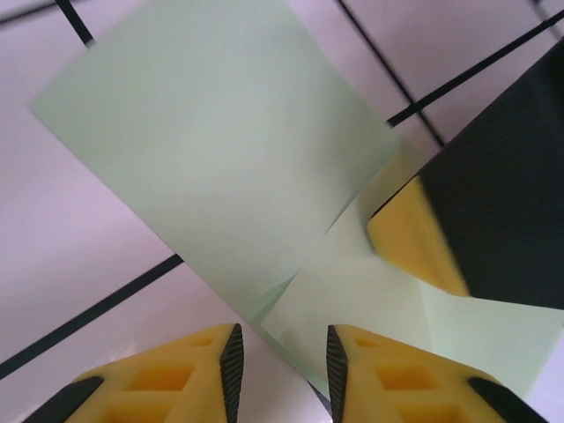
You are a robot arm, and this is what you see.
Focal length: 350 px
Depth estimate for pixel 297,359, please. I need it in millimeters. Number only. 117
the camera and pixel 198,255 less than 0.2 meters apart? yes
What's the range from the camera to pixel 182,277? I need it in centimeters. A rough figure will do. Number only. 11
